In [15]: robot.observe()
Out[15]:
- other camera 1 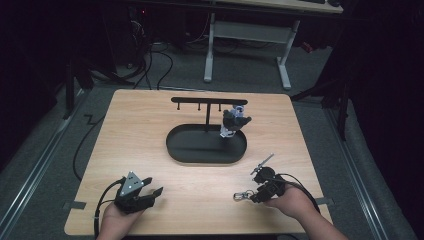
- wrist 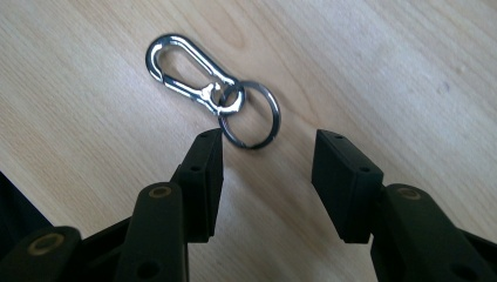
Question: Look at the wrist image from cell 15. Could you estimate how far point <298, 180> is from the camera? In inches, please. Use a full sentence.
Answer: Relative to the camera, point <298, 180> sits at a depth of 4.6 inches.

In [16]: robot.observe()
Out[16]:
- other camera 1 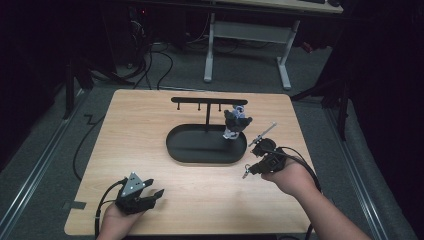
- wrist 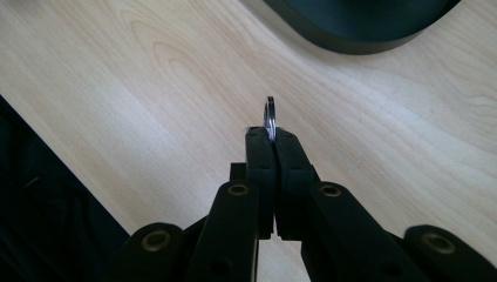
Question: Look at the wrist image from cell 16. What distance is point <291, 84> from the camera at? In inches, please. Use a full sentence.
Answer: Point <291, 84> appears at a camera distance of 8.4 inches.

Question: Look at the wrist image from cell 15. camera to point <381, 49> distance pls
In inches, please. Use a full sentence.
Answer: Seen from the camera, point <381, 49> lies at a depth of 4.2 inches.

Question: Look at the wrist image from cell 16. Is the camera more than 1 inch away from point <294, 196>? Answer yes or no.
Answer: yes

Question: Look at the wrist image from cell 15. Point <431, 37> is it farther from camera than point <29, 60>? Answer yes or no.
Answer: no

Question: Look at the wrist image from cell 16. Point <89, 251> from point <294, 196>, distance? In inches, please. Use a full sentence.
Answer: Taking depth into account, point <89, 251> and point <294, 196> are 11.8 inches apart.

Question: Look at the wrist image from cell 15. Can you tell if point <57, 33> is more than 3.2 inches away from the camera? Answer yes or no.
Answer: yes

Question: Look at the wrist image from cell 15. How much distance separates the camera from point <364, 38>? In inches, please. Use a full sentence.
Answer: Relative to the camera, point <364, 38> sits at a depth of 4.2 inches.

